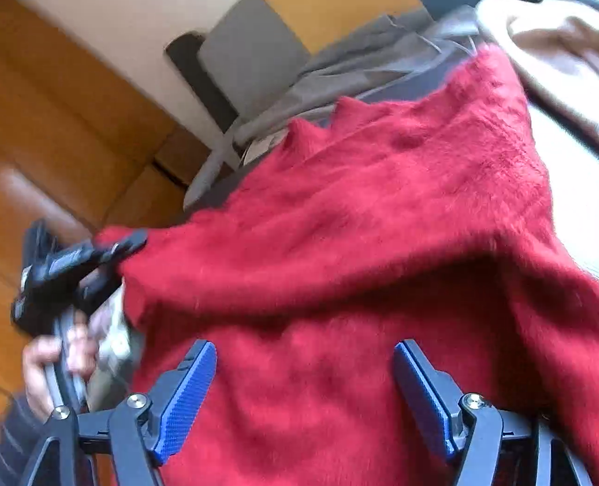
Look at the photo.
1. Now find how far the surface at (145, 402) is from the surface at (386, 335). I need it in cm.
That's roughly 10.0 centimeters.
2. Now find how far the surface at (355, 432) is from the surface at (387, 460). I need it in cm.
That's roughly 1.9 centimeters.
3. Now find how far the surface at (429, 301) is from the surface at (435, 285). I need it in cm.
That's roughly 0.8 centimeters.
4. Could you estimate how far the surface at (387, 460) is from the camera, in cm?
Its depth is about 8.1 centimeters.
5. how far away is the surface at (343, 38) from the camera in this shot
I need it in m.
It's 0.614 meters away.
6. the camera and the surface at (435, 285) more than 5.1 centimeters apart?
Yes
